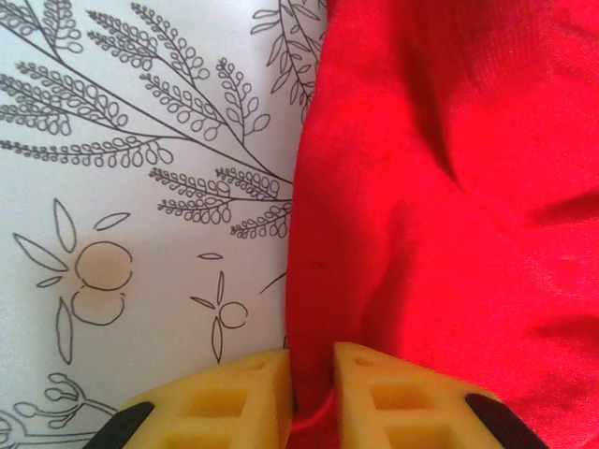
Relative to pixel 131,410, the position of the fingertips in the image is higher.
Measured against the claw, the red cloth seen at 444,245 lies right.
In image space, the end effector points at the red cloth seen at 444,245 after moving up.
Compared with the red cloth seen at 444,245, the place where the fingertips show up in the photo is lower.
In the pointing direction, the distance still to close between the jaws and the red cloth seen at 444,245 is 16 mm.
